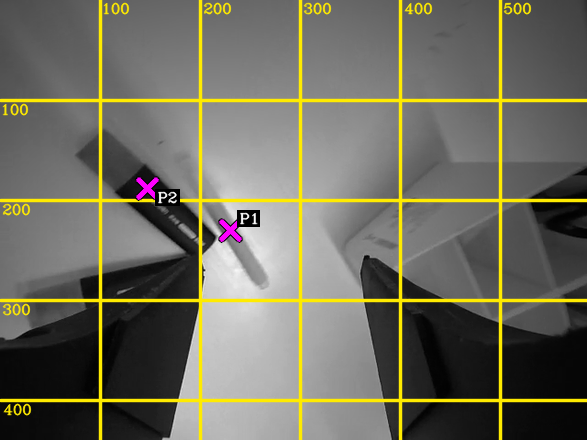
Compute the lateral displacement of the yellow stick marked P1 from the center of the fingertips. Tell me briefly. Should be 44 mm left.
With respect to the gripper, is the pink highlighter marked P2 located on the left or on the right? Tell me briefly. Easy: left.
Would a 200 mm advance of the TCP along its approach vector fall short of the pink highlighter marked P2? No.
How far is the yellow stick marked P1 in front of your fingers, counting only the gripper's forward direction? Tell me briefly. 91 mm or so.
